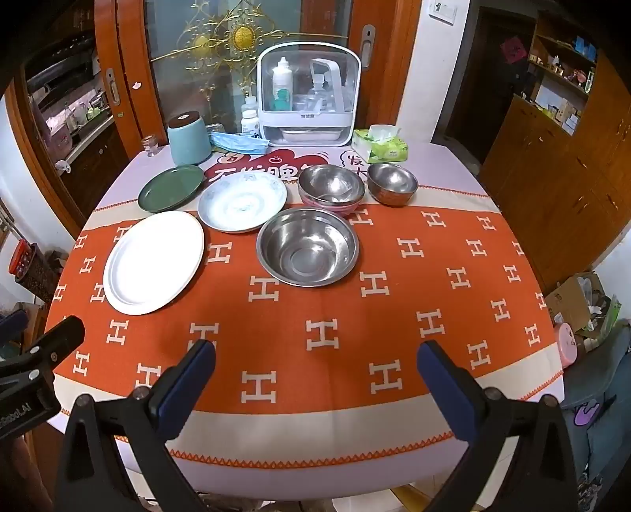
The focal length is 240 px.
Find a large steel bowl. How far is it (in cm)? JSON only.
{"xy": [329, 185], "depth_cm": 44.4}
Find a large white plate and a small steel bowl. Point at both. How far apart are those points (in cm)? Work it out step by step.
Large white plate: pixel (241, 201), depth: about 46.1 cm
Small steel bowl: pixel (307, 247), depth: about 40.9 cm
Difference in the image plane: about 17.1 cm
Depth difference = 46.1 - 40.9 = 5.2 cm
Total distance = sqrt(difference in the image plane^2 + depth difference^2) = sqrt(17.1^2 + 5.2^2) = 17.9 cm
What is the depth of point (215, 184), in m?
0.456
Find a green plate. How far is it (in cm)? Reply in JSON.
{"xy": [174, 185], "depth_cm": 49.1}
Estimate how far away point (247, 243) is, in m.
0.409
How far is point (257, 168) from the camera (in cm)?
54.2
